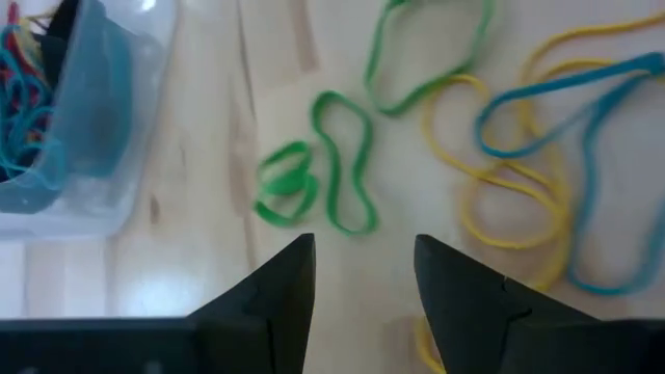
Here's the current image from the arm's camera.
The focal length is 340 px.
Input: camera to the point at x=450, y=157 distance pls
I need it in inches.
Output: 5.5 in
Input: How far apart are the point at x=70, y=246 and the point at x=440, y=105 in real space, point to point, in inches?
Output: 10.5 in
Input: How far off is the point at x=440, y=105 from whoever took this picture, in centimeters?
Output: 14.6 cm
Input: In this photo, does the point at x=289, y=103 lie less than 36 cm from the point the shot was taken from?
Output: yes
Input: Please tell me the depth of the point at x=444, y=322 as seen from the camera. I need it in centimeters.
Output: 8.4 cm
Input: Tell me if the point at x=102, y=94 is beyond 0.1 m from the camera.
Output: yes
